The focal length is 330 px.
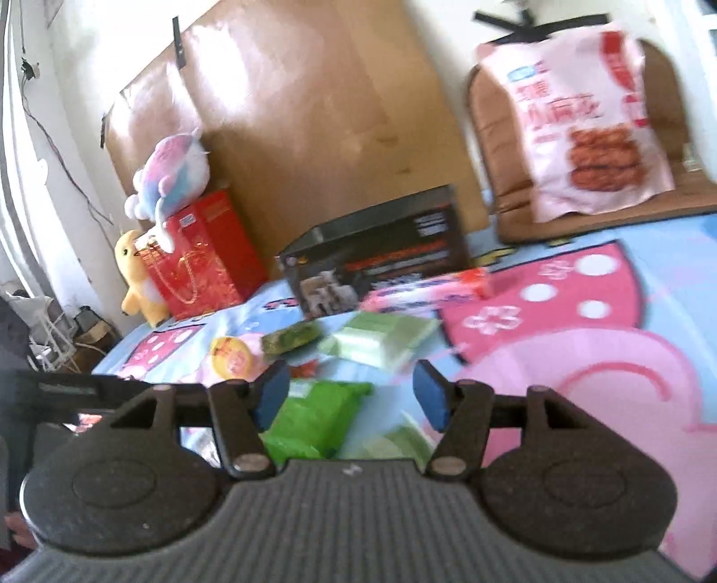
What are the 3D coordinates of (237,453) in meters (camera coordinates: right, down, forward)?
(-0.023, 0.034, 0.059)

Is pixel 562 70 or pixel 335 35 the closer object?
pixel 562 70

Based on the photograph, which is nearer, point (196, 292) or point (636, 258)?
point (636, 258)

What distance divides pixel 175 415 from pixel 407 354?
19.7 centimetres

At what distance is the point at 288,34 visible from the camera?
40.0 cm

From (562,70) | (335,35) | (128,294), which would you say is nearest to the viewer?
(562,70)

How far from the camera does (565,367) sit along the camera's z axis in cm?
17.3

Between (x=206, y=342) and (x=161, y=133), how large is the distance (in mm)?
456

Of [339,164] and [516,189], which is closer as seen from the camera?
[516,189]

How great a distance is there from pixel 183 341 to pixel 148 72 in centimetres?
56.0

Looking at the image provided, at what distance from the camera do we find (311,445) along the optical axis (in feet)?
0.610

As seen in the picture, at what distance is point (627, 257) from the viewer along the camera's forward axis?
225 mm

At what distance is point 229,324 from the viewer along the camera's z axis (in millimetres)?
477

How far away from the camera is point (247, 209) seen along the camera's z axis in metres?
0.596

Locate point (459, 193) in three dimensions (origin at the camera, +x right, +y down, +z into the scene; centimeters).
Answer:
(16.8, -14.2, 47.5)

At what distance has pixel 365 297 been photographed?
0.352 meters

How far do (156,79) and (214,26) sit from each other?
17.9 cm

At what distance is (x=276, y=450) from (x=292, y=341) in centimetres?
14.5

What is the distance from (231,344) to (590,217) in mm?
423

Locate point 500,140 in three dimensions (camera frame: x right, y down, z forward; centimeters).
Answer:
(21.0, -20.5, 39.8)

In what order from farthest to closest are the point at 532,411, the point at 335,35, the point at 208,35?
1. the point at 208,35
2. the point at 335,35
3. the point at 532,411

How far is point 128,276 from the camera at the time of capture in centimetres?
61.3

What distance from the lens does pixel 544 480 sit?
4.5cm
